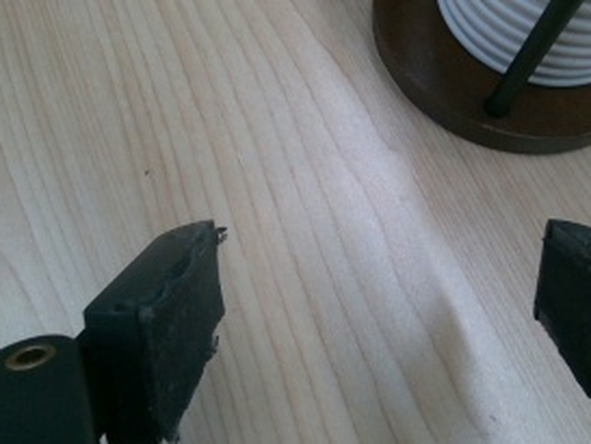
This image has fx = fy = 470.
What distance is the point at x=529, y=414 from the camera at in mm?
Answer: 126
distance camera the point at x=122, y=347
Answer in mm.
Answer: 68
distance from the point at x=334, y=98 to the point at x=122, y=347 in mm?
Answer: 118
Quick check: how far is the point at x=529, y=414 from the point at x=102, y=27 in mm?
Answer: 191
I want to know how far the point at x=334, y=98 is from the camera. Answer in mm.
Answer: 162
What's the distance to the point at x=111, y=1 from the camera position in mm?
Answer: 181
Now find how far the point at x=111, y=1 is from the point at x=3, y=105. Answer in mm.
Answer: 54
